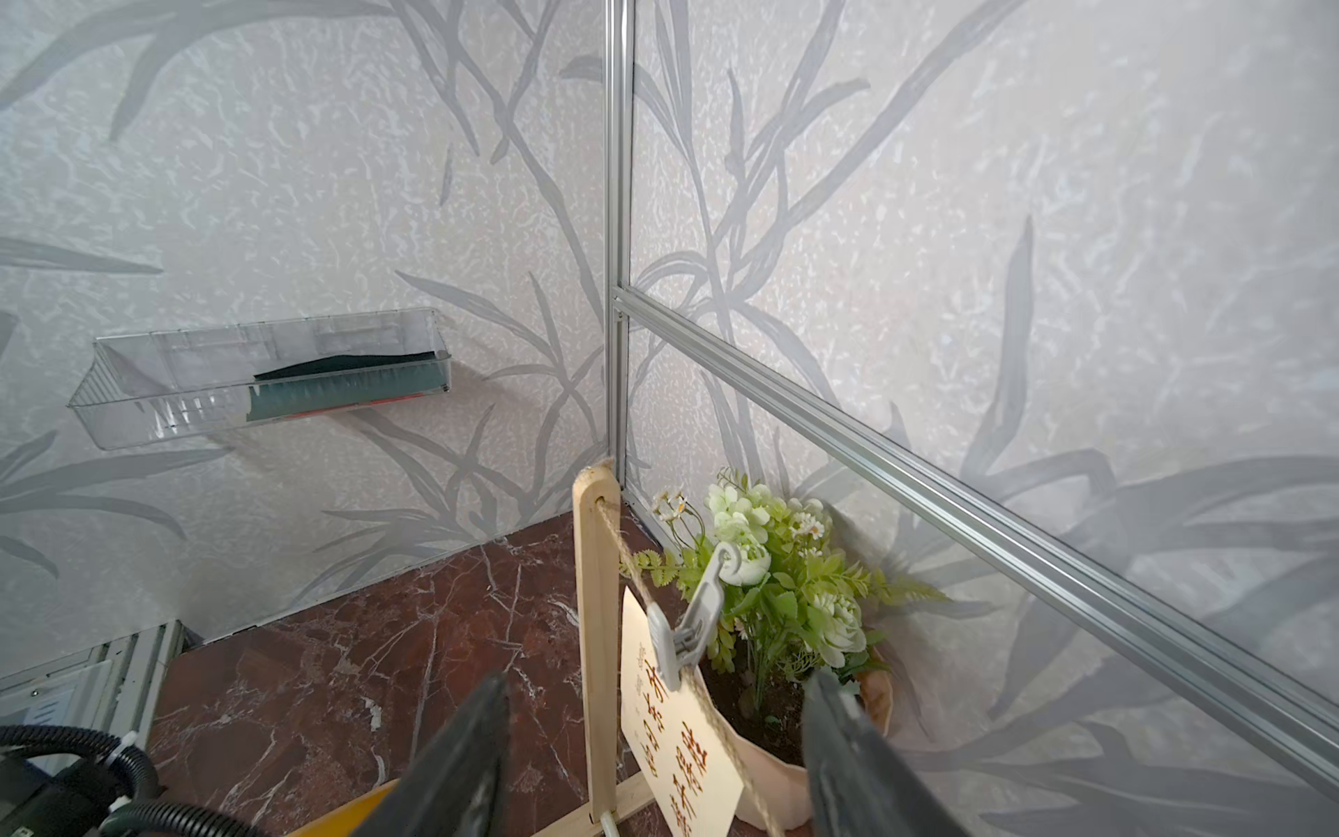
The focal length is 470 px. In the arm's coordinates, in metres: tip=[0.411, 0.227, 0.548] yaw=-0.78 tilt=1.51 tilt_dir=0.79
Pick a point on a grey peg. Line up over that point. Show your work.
Grey peg: pixel (689, 623)
Spot straight below the gripper: below the image
Error right in the image ≈ 0.018 m
Error up in the image ≈ 0.090 m
Image right, in the arm's axes = (cos(yaw), sin(yaw)) = (cos(-0.78), sin(-0.78)) = (0.711, -0.703)
Image up, in the arm's axes = (-sin(yaw), cos(yaw)) = (0.703, 0.711)
Move = error right × image right + error up × image up = 0.018 × (0.711, -0.703) + 0.090 × (0.703, 0.711) = (0.076, 0.051) m
New position = tip + move = (0.411, 0.227) + (0.076, 0.051) = (0.487, 0.278) m
Length of the move = √(0.076² + 0.051²) = 0.092 m
Lined up before moving (within 0.02 m)? 0.092 ≥ 0.02, so no
